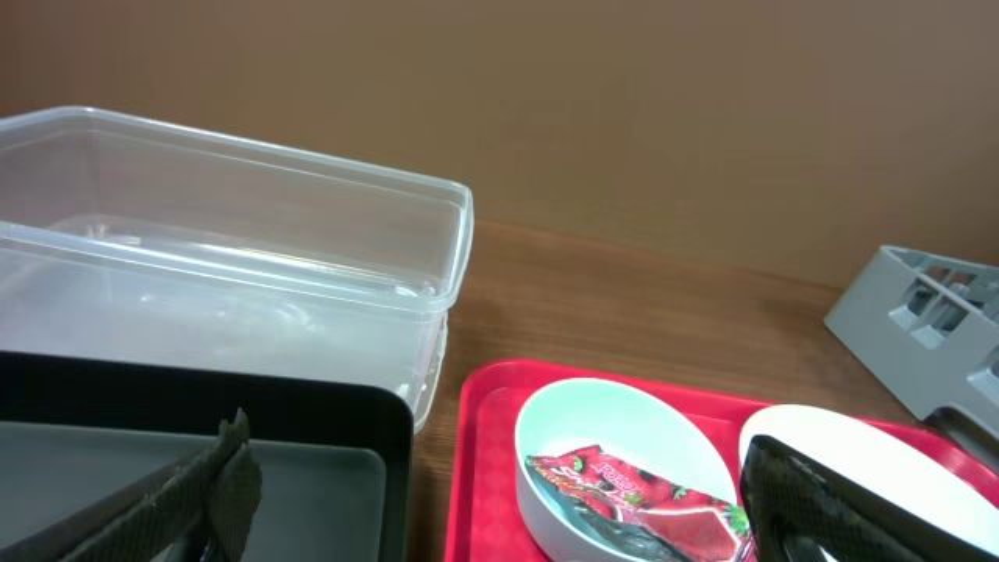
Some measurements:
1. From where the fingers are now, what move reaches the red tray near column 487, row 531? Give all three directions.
left 6 mm / down 164 mm / forward 112 mm
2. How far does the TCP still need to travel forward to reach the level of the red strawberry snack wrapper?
~105 mm
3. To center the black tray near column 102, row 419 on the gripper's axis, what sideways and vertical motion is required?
left 214 mm / down 112 mm
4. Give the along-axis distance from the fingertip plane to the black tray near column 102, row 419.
~138 mm
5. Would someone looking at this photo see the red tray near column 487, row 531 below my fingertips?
yes
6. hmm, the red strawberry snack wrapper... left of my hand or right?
right
